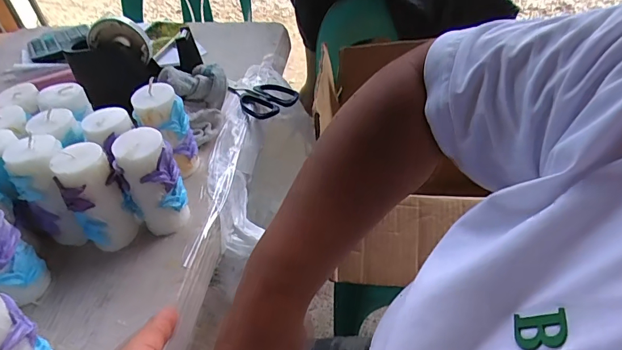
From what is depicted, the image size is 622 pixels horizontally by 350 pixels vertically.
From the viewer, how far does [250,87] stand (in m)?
0.66

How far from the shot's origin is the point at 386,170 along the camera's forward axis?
1.034ft

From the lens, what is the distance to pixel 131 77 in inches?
23.04

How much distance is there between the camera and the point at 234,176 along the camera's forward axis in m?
0.54

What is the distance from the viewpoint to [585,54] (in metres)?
0.21

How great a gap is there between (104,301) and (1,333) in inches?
4.95

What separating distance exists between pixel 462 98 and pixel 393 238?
0.35 m

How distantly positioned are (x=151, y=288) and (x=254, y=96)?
0.32 metres

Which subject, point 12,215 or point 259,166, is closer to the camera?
point 12,215

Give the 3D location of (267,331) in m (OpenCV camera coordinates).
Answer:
(-0.031, 0.108, 0.296)

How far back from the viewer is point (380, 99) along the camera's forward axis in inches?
12.60

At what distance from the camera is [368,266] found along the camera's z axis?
23.10 inches

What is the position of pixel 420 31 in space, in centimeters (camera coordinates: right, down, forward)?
(22.6, -29.6, 88.0)

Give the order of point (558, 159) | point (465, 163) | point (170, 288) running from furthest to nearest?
point (170, 288) > point (465, 163) > point (558, 159)

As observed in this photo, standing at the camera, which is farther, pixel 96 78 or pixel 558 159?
pixel 96 78

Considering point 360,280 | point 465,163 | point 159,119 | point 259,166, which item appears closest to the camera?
point 465,163

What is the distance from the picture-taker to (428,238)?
1.951 feet

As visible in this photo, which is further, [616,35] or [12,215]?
[12,215]

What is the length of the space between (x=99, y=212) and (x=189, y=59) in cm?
27.7

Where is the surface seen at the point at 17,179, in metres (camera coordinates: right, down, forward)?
(-0.276, 0.005, 0.401)

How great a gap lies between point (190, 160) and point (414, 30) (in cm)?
58.3

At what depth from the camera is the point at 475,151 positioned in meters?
0.28

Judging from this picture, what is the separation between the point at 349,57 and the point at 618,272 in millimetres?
621
